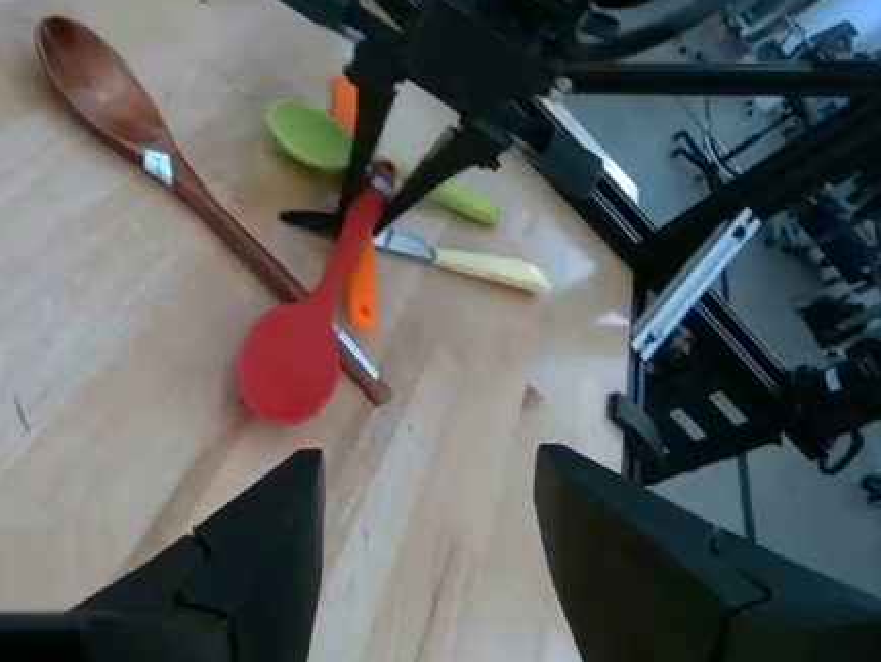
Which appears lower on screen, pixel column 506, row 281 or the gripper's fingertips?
The gripper's fingertips

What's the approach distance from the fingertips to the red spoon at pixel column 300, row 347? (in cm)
Approximately 16.2 centimetres

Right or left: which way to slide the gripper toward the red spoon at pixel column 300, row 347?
Left

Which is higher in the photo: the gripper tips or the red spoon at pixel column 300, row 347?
The red spoon at pixel column 300, row 347

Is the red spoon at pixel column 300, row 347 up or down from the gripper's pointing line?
Down

